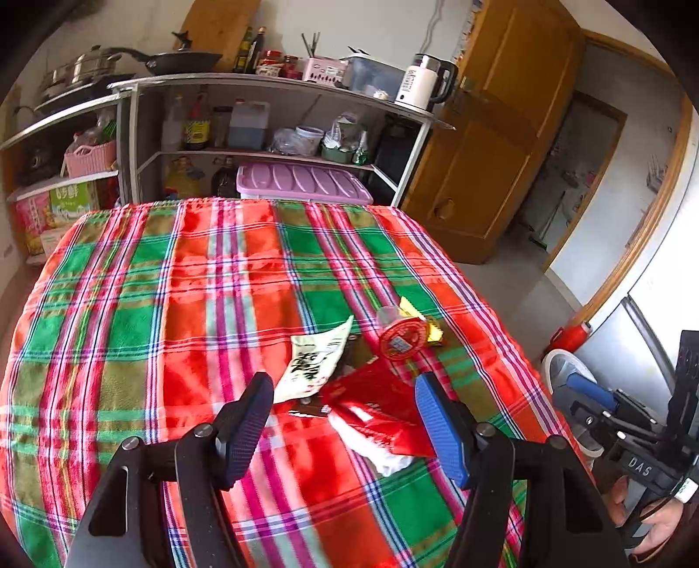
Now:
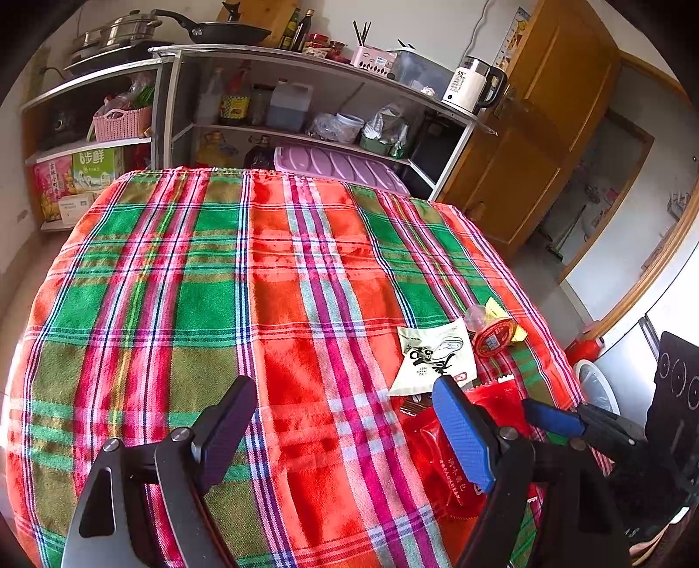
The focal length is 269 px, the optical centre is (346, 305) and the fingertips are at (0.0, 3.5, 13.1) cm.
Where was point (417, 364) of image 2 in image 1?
[294, 371]
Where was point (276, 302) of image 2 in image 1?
[184, 320]
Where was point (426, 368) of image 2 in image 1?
[298, 375]
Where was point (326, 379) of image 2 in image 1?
[213, 385]
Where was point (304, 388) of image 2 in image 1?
[193, 393]
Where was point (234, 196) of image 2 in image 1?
[168, 227]
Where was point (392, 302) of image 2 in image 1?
[292, 312]
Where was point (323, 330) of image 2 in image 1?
[218, 342]
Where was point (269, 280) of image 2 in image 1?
[181, 302]
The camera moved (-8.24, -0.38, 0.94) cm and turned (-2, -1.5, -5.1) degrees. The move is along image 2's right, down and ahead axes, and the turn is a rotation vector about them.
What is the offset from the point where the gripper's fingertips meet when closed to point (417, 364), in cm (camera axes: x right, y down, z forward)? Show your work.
Same point in image 1: (294, 371)
Lens distortion: small
Without the rotation = (294, 371) rotated by (2, 1.5, 5.1) degrees = (296, 356)
Shift in x = 296 - 417 = -121 px
Pixels from centre = 296 - 346 = -50 px
Depth = (focal length · move right - pixels from centre · move ahead) / shift = (269 · (-8.24) - (-50) · 0.94) / (-121) = (-2216.56 - (-47)) / (-121) = -2169.56 / (-121) = 17.9 cm
Right of the camera ≈ 4.9 cm
Down from the camera ≈ 4.1 cm
From the fingertips = (right, down, depth) - fingertips = (4.9, 4.1, 17.9) - (0.0, 3.5, 13.1) = (4.9, 0.6, 4.8) cm
Between the fingers? no
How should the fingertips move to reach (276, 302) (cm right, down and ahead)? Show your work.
Same point in image 1: (184, 320)
Lens distortion: too large to triangulate
Depth ≈ 19.2 cm
Right of the camera = (x - centre x) · depth / focal length = (276 - 346) · 19.2 / 269 = -5.0 cm
Down from the camera = (y - centre y) · depth / focal length = (302 - 305) · 19.2 / 269 = -0.2 cm
From the fingertips = (right, down, depth) - fingertips = (-5.0, -0.2, 19.2) - (0.0, 3.5, 13.1) = (-5.0, -3.7, 6.1) cm
Between the fingers? no
